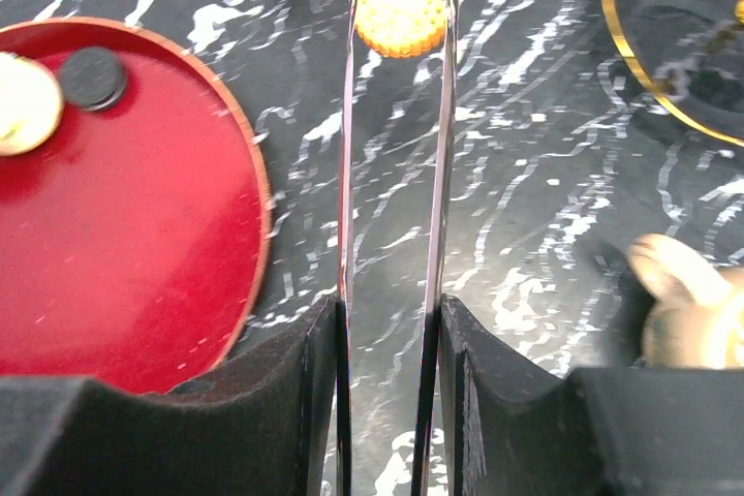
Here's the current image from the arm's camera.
Measured sideways from the fingers, the position of the red tray @ column 123, row 221 is 201 mm left.
Measured sideways from the fingers, the position of the beige mug @ column 735, row 299 is 172 mm right.
Projected onto the approach axis, the distance from the fingertips to the beige mug @ column 735, row 299 comes to 41 mm.
From where the picture was taken, the red tray @ column 123, row 221 is about 324 mm away.
